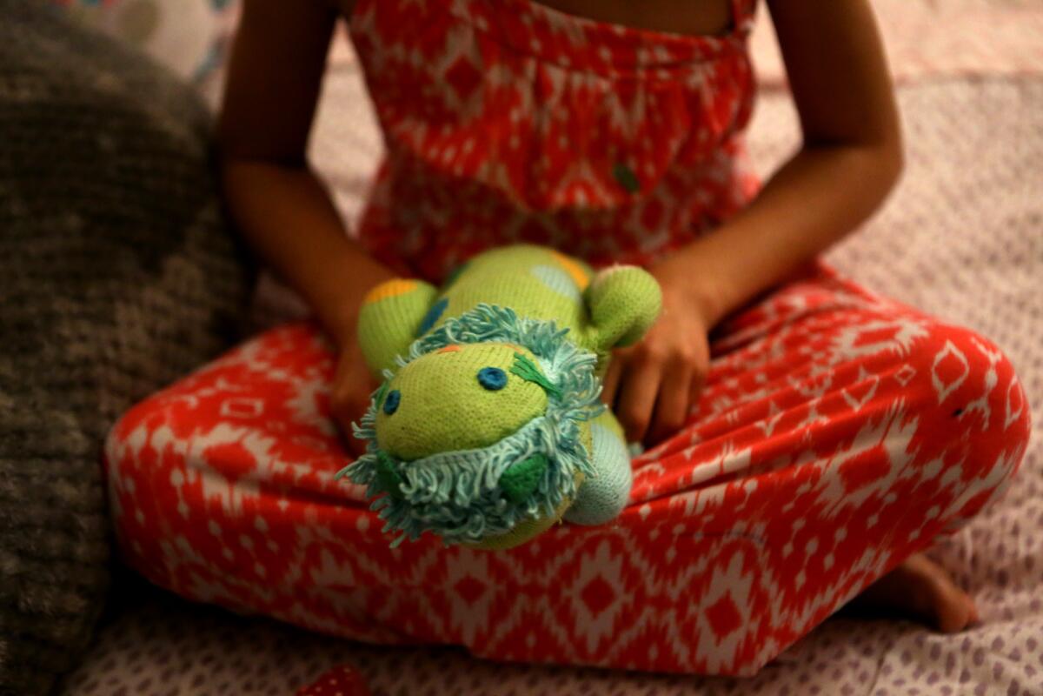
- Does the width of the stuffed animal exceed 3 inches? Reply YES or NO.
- YES.
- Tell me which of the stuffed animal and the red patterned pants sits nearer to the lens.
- The stuffed animal.
